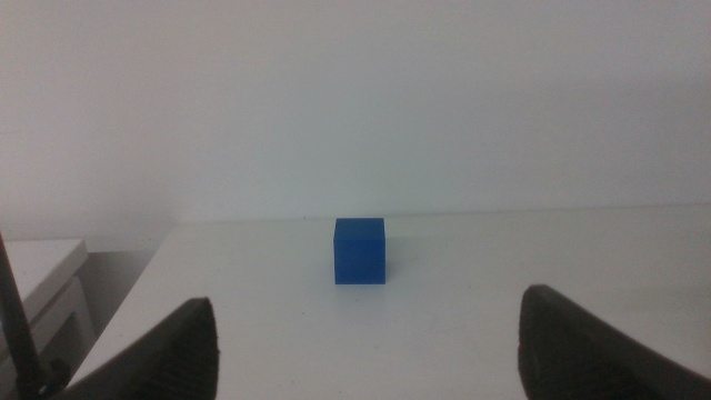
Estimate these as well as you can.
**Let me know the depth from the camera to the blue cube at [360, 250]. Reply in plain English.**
From where the picture was taken, the blue cube at [360, 250] is about 48.7 cm away.

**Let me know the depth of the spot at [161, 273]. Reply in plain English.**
From where the picture was taken, the spot at [161, 273] is about 54.0 cm away.

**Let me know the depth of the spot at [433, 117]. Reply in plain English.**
From where the picture was taken, the spot at [433, 117] is about 59.8 cm away.

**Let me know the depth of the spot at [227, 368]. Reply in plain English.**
From where the picture was taken, the spot at [227, 368] is about 40.0 cm away.

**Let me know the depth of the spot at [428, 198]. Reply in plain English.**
From where the picture was taken, the spot at [428, 198] is about 63.8 cm away.

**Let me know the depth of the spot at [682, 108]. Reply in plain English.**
From where the picture was taken, the spot at [682, 108] is about 59.9 cm away.

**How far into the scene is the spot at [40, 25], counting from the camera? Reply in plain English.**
The distance between the camera and the spot at [40, 25] comes out to 55.3 cm.

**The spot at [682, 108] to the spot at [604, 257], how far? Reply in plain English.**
The spot at [682, 108] and the spot at [604, 257] are 21.5 cm apart.

